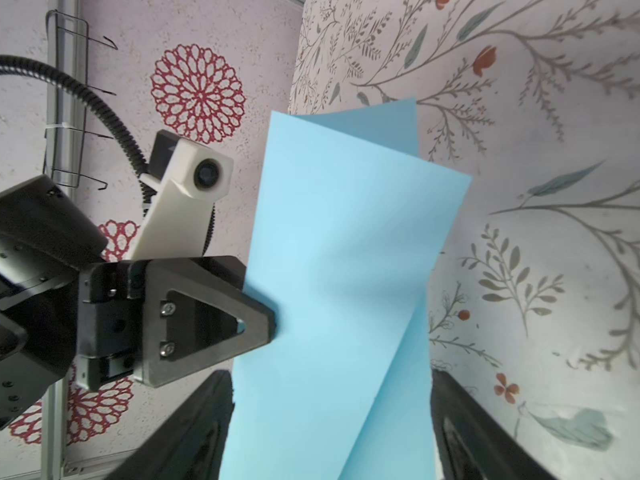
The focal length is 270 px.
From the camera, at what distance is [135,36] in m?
0.482

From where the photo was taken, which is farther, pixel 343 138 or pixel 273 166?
pixel 273 166

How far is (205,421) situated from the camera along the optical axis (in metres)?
0.080

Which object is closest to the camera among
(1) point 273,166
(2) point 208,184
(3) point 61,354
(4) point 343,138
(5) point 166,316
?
(4) point 343,138

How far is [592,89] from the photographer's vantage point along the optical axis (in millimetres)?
111

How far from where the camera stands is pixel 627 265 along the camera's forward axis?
98 mm

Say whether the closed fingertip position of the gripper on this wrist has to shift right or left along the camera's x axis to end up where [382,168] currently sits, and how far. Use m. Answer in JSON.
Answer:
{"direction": "right", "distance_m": 0.020}

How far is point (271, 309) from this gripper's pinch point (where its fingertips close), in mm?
55

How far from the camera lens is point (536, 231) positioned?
12.7 cm

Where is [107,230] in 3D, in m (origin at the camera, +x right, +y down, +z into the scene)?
(-0.403, -0.018, 0.530)

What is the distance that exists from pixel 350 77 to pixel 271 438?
0.331 meters

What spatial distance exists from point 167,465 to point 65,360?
0.735 ft

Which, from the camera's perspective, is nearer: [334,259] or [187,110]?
[334,259]

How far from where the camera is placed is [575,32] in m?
0.118

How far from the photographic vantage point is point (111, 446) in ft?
2.119

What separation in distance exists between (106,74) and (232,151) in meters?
0.233

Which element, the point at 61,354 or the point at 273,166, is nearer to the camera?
the point at 273,166

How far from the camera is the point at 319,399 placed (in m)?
0.130

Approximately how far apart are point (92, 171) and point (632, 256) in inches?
26.29

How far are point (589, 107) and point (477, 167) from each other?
54 mm

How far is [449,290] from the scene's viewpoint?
0.169 metres

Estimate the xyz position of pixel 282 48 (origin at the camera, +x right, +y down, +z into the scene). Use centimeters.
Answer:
(-8.0, -38.8, 57.4)

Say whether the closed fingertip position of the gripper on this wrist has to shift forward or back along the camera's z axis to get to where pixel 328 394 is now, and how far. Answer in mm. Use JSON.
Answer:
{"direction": "forward", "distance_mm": 33}

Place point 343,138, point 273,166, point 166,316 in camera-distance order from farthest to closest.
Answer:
point 166,316 → point 273,166 → point 343,138

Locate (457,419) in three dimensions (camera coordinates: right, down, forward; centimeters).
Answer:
(3.9, 4.7, 7.4)

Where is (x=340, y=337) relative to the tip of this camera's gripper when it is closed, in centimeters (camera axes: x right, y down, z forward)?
(0.6, -0.7, 2.8)

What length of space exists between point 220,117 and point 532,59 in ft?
1.825
